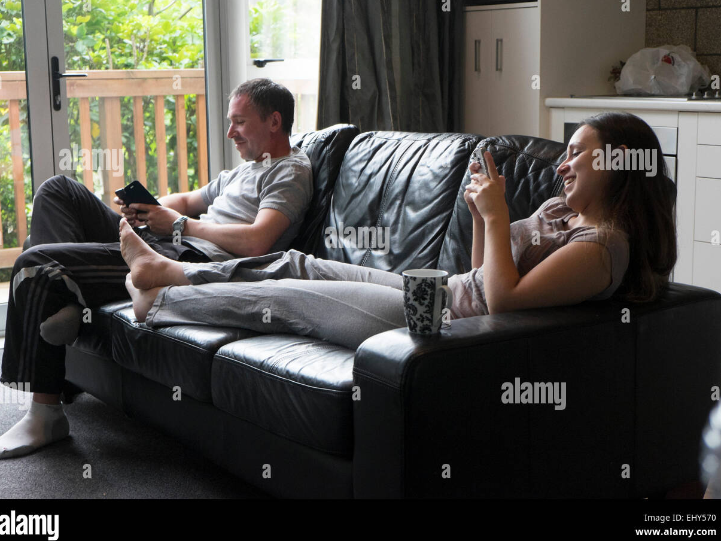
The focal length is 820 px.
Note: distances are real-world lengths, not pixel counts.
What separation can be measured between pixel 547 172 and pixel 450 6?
2.27 meters

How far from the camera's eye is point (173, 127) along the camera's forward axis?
13.0 ft

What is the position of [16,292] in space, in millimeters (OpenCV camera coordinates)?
(-952, 60, 2276)

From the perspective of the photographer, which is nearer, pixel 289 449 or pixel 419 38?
pixel 289 449

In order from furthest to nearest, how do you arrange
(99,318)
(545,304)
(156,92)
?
(156,92) > (99,318) > (545,304)

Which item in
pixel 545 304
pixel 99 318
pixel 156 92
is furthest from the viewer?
pixel 156 92

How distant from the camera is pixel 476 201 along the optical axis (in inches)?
67.0

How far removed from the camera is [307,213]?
2.70 metres

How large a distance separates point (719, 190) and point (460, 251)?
4.99 ft

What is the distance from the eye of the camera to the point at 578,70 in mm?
3859

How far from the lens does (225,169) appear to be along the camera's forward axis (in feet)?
13.8

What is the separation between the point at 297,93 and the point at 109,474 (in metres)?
2.41

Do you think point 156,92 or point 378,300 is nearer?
point 378,300

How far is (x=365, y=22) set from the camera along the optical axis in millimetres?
3875

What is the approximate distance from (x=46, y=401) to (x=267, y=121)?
110 centimetres

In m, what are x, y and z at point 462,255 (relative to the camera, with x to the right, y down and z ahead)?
(0.27, -0.04, 2.14)

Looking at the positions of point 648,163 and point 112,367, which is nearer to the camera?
point 648,163

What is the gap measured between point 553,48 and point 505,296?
245 cm

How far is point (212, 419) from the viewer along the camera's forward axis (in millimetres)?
2008

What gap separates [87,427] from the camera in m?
2.49

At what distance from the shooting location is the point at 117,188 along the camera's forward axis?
12.7 ft

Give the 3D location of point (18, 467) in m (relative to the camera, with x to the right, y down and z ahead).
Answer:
(-0.92, 0.53, 2.21)

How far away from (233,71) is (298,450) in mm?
2693
